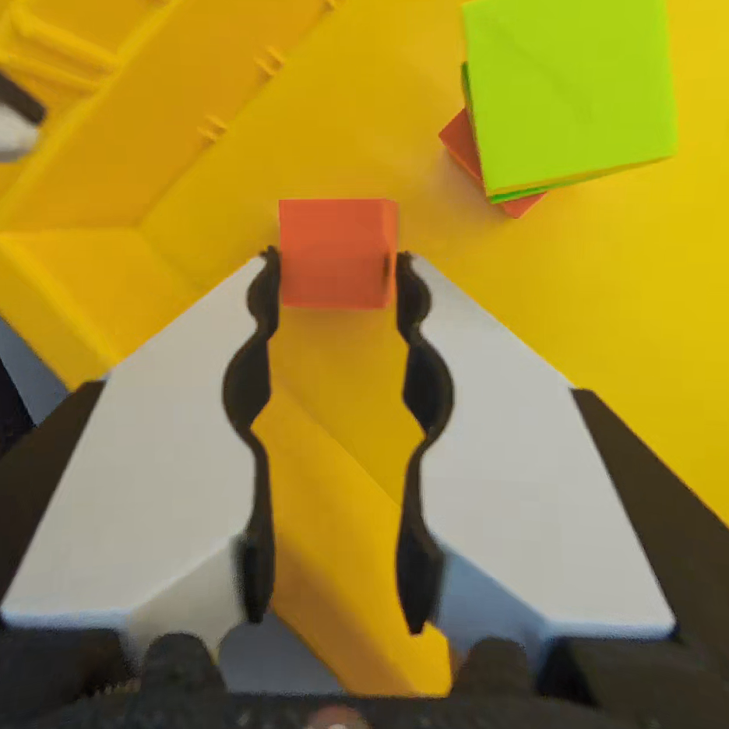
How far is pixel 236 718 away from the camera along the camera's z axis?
0.054 metres

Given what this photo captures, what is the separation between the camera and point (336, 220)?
0.462 feet

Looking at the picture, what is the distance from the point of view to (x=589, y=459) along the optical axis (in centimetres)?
8.4

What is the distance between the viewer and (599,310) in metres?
0.162

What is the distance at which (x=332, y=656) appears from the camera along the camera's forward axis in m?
0.143

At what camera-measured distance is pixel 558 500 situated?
7.8 cm

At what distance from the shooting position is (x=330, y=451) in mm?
178
